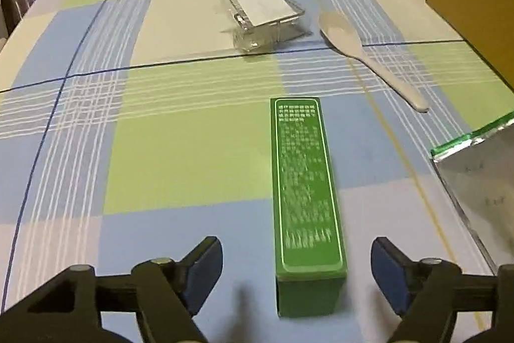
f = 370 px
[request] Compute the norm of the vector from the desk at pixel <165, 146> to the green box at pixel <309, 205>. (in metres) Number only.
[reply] 0.149
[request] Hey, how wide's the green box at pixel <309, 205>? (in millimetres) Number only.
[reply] 30
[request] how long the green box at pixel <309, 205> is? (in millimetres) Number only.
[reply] 124
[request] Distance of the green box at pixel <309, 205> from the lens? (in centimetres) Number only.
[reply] 17.0
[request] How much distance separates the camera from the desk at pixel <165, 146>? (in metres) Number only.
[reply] 0.270
